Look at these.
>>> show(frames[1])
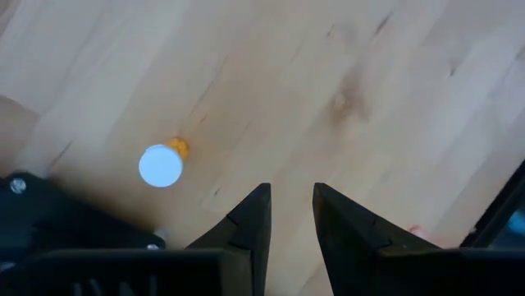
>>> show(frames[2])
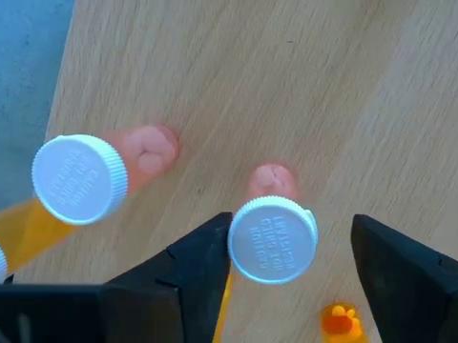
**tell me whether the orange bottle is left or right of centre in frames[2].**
Left.

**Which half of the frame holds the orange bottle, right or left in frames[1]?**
Left.

